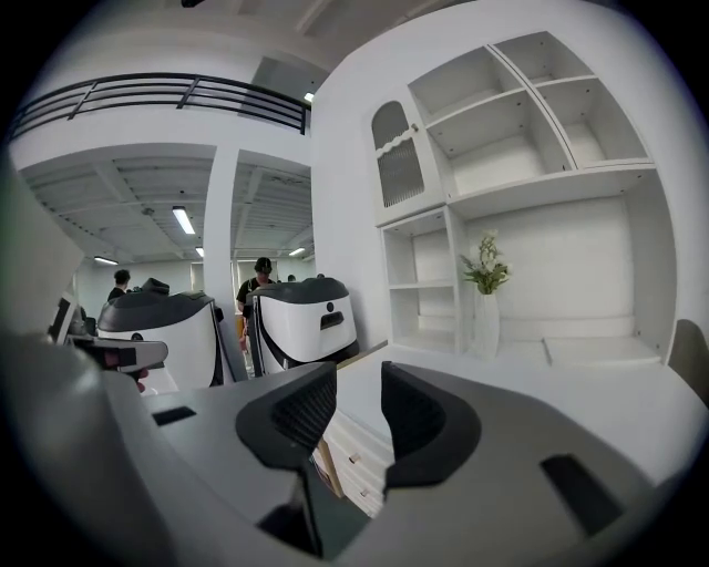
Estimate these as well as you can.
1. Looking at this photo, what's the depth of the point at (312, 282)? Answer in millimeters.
849 mm.
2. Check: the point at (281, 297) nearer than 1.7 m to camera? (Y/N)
Y.
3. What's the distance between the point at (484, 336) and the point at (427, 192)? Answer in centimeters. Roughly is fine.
49 cm.
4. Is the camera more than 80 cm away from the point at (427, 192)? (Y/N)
N.
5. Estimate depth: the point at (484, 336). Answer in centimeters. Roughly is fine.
43 cm.
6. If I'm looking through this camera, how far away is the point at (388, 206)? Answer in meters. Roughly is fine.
0.62 m.
